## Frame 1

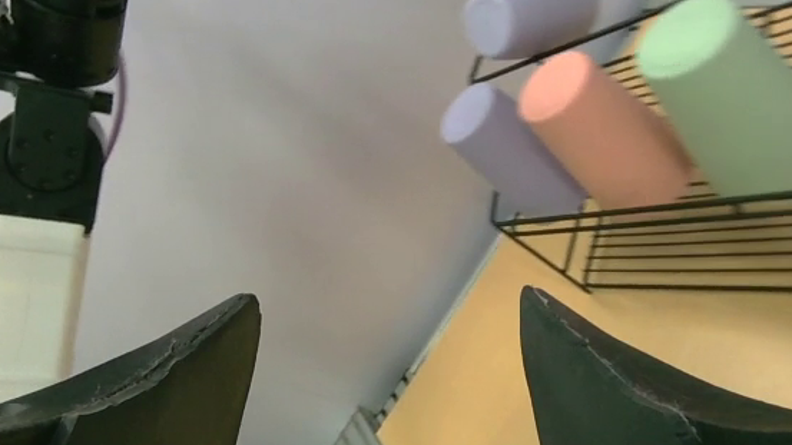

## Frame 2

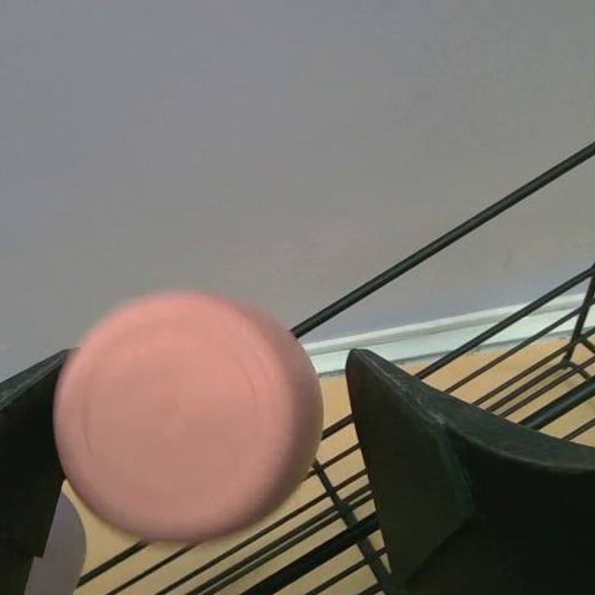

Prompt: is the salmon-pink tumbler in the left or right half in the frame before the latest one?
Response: Right

